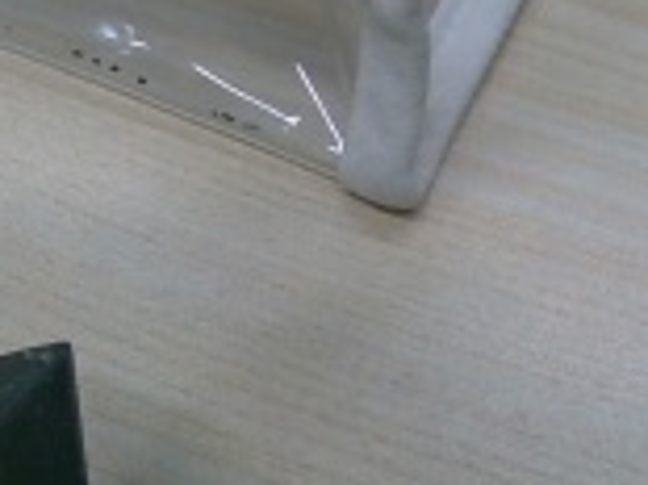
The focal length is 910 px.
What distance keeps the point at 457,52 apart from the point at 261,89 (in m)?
0.029

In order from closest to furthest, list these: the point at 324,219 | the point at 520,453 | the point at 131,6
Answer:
1. the point at 520,453
2. the point at 324,219
3. the point at 131,6

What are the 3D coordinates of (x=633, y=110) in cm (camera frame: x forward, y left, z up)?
(12.8, -4.4, 1.9)

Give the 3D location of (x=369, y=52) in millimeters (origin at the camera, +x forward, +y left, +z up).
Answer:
(115, -6, 23)

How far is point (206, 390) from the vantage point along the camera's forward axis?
11.0 cm

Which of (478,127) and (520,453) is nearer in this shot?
(520,453)

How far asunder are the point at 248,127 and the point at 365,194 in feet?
0.068

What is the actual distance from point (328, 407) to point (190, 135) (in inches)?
1.81

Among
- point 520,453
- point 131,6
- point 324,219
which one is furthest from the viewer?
point 131,6

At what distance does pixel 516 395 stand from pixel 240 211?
44mm

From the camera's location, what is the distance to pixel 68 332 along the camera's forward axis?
11.6cm

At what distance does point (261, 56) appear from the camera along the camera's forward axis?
5.45 inches

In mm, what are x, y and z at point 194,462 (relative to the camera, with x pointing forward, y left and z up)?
(105, 15, -25)

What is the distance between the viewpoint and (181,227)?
0.123 m

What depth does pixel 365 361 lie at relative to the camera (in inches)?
4.33

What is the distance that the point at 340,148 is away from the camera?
128 mm

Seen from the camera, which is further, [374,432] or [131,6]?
[131,6]

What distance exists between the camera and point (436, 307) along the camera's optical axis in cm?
11.3

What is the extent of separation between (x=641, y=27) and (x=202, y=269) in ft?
0.245

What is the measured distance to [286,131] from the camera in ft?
0.427

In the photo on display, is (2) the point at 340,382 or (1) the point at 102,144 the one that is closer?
(2) the point at 340,382

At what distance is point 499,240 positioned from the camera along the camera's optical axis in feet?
0.387

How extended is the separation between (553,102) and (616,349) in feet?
0.130
